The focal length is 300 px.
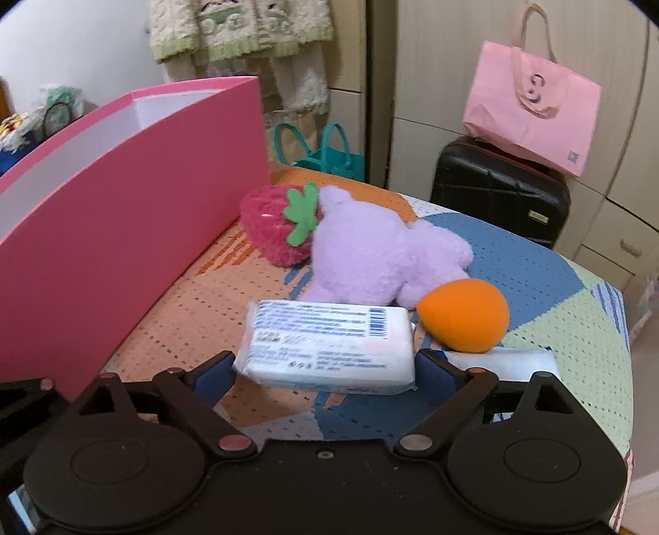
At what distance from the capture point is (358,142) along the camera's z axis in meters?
1.052

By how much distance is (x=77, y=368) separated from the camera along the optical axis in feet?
0.444

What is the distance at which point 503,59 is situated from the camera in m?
0.468

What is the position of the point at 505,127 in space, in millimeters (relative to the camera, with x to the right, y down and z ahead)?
(406, -355, 533)

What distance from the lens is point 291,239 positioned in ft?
0.607

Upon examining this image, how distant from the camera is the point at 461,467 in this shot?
0.153 feet

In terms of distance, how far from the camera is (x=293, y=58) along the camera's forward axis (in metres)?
0.821

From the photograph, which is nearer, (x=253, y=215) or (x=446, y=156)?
(x=253, y=215)

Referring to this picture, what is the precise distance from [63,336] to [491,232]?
31.3 centimetres

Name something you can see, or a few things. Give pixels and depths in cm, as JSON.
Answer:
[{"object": "tissue pack", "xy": [329, 345], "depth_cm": 12.5}]

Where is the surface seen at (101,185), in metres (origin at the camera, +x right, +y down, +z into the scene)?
(-0.115, -0.052, 0.121)

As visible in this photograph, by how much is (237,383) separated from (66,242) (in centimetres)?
11.9

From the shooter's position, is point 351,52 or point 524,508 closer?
point 524,508

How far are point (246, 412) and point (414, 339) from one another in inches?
3.90

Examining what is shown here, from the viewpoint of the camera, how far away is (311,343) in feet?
0.415

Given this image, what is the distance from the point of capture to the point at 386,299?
16.3 cm

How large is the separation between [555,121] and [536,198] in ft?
0.639

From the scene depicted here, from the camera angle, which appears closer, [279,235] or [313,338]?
[313,338]
